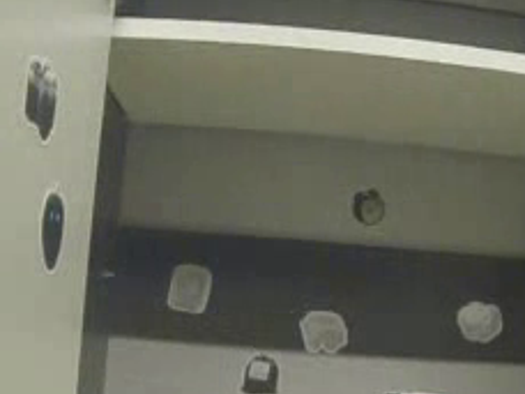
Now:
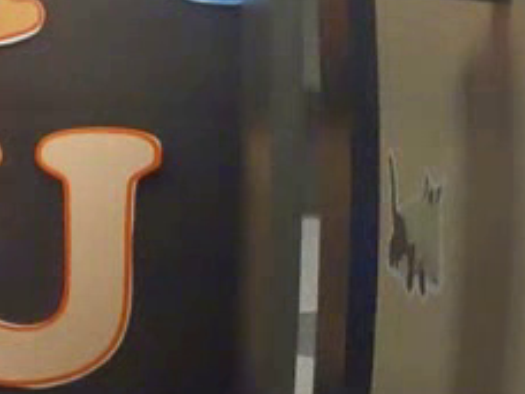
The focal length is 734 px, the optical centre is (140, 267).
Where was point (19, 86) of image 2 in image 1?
out of view
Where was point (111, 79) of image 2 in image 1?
hidden
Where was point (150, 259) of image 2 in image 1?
hidden
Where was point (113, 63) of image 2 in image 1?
hidden
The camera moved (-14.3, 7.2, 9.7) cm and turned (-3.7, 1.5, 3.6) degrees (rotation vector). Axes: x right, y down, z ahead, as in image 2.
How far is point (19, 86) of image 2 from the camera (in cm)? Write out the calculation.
Match in image 1: out of view, so can't triangulate
Depth by eye ≈ 74.7 cm
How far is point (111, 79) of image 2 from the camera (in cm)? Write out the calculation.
Match in image 1: hidden, so can't triangulate
Depth by eye ≈ 74.3 cm
